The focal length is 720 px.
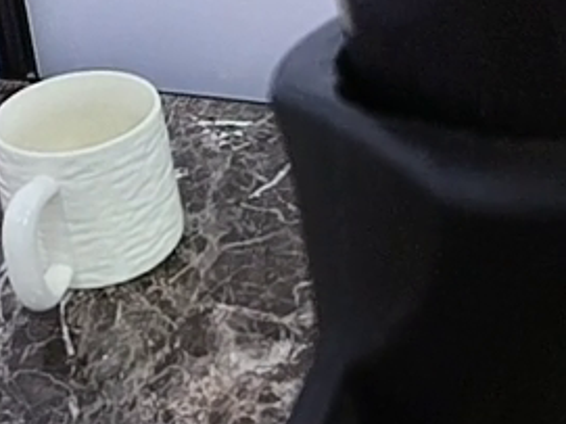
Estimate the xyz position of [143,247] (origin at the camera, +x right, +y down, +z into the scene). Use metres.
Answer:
(-0.073, 0.018, 0.371)

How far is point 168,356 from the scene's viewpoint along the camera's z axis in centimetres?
33.7

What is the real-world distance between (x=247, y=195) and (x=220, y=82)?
0.210 m

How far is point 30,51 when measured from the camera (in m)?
0.644

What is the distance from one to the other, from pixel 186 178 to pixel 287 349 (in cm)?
16.0

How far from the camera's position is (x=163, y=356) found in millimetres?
337

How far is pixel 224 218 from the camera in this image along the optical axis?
425 mm

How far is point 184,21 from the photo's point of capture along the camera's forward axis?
59.7cm

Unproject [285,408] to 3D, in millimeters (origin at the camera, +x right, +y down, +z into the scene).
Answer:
(1, 88, 313)

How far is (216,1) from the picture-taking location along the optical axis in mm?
577

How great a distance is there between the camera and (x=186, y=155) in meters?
0.479

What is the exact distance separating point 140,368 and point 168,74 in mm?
361

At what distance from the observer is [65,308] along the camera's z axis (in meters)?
0.363

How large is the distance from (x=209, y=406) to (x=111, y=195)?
0.370 feet

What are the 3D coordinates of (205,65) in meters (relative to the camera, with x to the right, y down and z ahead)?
(-0.067, -0.128, 0.616)

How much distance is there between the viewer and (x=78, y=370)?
0.328 meters
